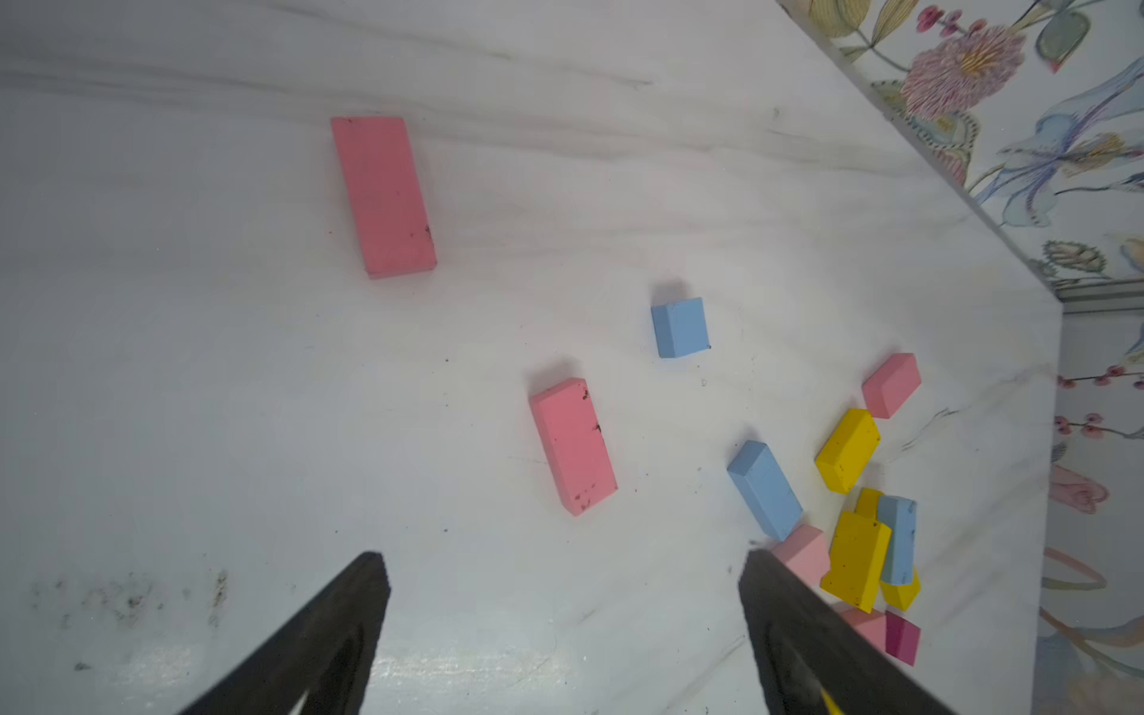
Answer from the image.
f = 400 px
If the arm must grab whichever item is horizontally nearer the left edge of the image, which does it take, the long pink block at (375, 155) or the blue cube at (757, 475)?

the long pink block

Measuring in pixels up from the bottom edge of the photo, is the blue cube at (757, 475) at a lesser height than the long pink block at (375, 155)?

yes

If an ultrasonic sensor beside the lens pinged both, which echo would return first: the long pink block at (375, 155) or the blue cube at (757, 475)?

the long pink block

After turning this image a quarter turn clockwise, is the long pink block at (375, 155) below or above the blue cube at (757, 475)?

above

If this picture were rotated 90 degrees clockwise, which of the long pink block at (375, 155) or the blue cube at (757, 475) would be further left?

the blue cube

